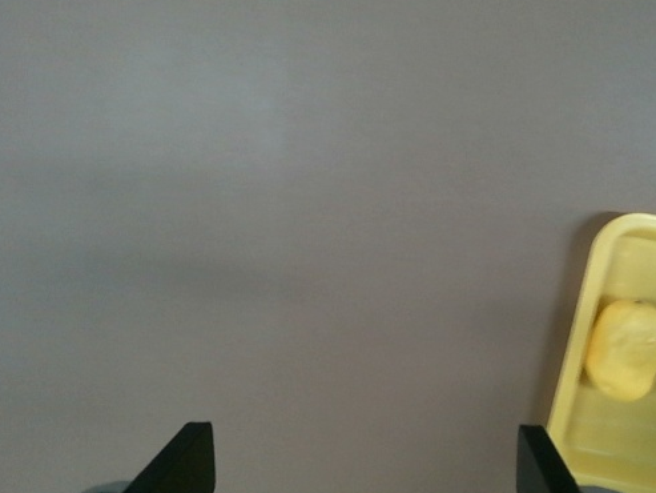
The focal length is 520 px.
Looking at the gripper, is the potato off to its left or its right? Right.
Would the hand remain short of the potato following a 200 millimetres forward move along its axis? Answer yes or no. Yes.
